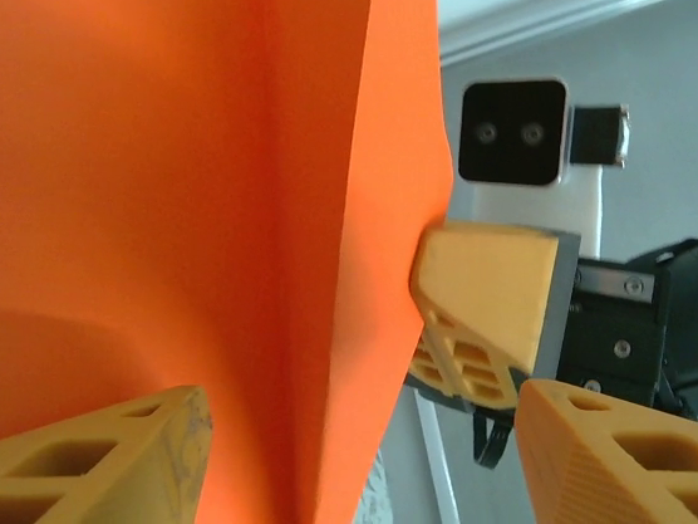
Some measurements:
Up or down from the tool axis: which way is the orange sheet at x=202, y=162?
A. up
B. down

A.

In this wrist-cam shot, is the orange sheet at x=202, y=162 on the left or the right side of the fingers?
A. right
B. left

B.

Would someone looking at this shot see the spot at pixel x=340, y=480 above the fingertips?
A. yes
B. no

B.

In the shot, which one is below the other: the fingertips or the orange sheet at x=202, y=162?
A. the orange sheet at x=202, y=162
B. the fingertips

B.

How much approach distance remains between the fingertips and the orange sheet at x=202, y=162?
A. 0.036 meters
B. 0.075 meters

A.

